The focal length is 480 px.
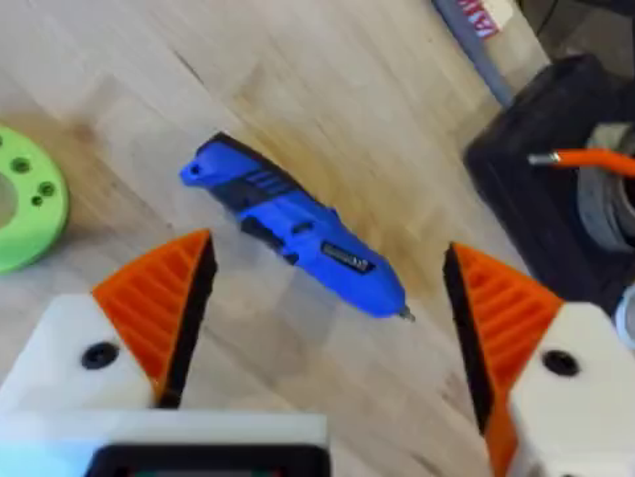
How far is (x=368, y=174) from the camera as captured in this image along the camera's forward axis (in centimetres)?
41.7

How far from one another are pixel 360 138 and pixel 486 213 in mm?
164

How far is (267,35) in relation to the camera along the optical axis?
0.369 m

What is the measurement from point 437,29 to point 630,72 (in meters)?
2.163

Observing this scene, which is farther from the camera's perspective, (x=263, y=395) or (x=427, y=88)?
(x=427, y=88)

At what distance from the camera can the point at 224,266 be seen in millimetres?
361

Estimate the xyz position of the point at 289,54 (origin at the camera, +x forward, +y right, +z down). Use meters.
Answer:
(0.378, -0.022, -0.144)

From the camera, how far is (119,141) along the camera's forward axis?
1.059ft

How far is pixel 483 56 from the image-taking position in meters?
0.469

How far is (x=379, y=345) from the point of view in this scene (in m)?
0.429

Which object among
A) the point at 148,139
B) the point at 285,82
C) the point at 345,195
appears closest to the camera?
the point at 148,139

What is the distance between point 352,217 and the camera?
0.411 m

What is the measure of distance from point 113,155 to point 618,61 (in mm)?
2379

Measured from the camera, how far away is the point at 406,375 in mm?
444

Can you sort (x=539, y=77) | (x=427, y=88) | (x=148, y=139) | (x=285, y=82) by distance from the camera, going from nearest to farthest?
(x=148, y=139) → (x=285, y=82) → (x=427, y=88) → (x=539, y=77)

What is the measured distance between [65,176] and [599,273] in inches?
18.74

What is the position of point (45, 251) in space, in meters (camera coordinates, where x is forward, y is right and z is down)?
(0.293, -0.164, 0.008)

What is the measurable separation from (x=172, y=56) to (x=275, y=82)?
78 millimetres

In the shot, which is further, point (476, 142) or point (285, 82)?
point (476, 142)

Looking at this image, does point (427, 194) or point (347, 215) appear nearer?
point (347, 215)

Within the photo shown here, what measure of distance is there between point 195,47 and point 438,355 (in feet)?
1.117

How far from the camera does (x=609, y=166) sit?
1.378 ft

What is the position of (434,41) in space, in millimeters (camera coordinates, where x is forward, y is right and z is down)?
(447, 109, -183)
